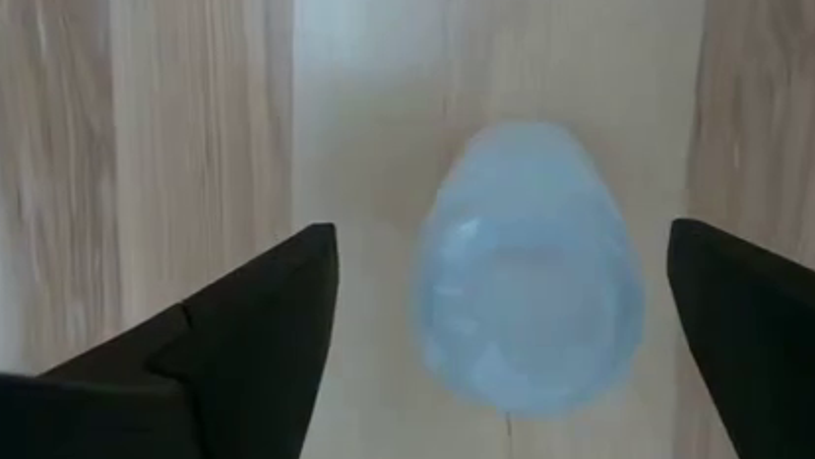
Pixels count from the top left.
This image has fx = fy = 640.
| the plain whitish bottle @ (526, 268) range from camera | 91 mm |
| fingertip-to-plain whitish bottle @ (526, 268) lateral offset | right 2 mm |
